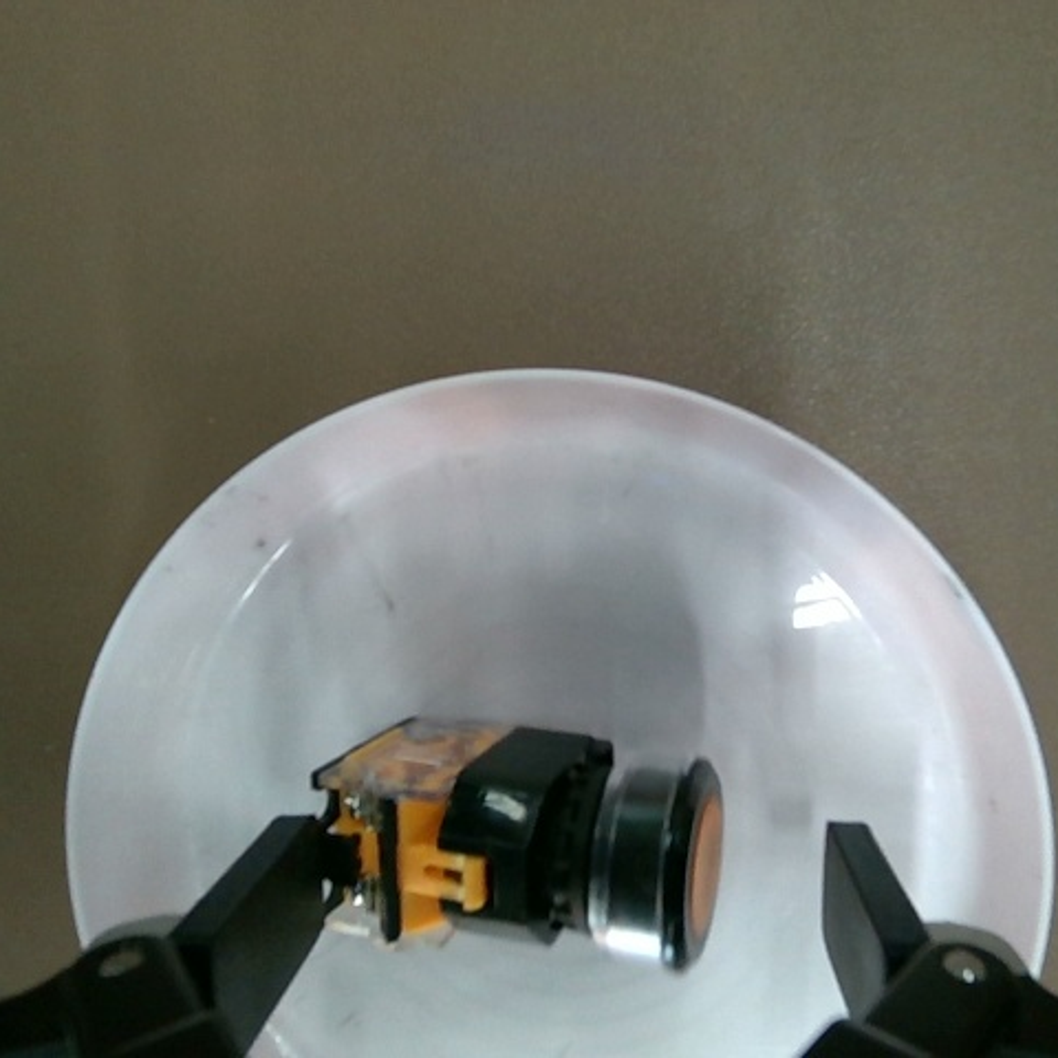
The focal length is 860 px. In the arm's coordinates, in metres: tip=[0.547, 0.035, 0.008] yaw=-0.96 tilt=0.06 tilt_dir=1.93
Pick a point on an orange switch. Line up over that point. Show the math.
Orange switch: pixel (523, 849)
Spot straight below the gripper: (581, 843)
Gap right in the picture ≈ -0.005 m
Gap up in the picture ≈ 0.013 m
Picture right, in the arm's axes = (cos(yaw), sin(yaw)) = (cos(-0.96), sin(-0.96)) = (0.574, -0.819)
Picture up, in the arm's axes = (-sin(yaw), cos(yaw)) = (0.819, 0.574)
Move = gap right · picture right + gap up · picture up = -0.005 · (0.574, -0.819) + 0.013 · (0.819, 0.574) = (0.008, 0.012) m
New position = tip + move = (0.547, 0.035) + (0.008, 0.012) = (0.555, 0.047) m
Length of the move = √(0.008² + 0.012²) = 0.014 m
Lined up before moving (within 0.02 m)? 0.014 < 0.02, so yes
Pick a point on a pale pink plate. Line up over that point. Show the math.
Pale pink plate: pixel (569, 552)
Spot straight below the gripper: (581, 843)
Gap right in the picture ≈ -0.002 m
Gap up in the picture ≈ 0.055 m
Picture right, in the arm's axes = (cos(yaw), sin(yaw)) = (cos(-0.96), sin(-0.96)) = (0.574, -0.819)
Picture up, in the arm's axes = (-sin(yaw), cos(yaw)) = (0.819, 0.574)
Move = gap right · picture right + gap up · picture up = -0.002 · (0.574, -0.819) + 0.055 · (0.819, 0.574) = (0.044, 0.033) m
New position = tip + move = (0.547, 0.035) + (0.044, 0.033) = (0.591, 0.068) m
Length of the move = √(0.044² + 0.033²) = 0.055 m
Lined up before moving (within 0.02 m)? 0.055 ≥ 0.02, so no
